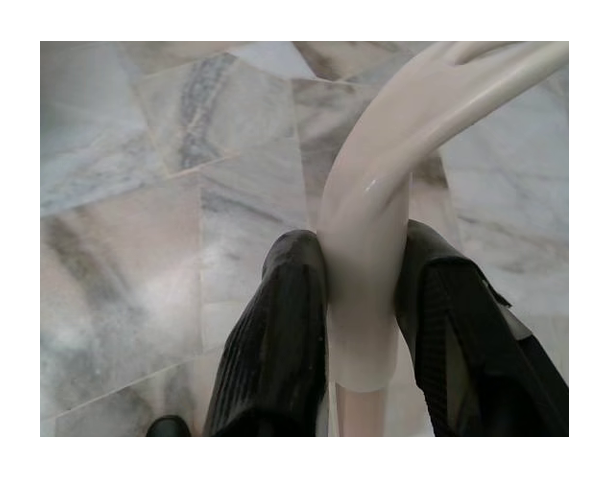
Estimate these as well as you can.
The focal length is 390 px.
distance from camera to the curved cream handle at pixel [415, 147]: 7 centimeters.
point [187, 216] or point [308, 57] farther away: Point [308, 57].
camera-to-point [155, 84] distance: 79 centimeters.
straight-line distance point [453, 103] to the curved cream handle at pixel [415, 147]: 1 centimeter.
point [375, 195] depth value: 7 centimeters.
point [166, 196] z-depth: 72 centimeters.
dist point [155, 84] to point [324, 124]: 36 centimeters.
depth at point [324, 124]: 82 centimeters.
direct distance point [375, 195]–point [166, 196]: 70 centimeters.
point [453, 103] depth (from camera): 6 centimeters.
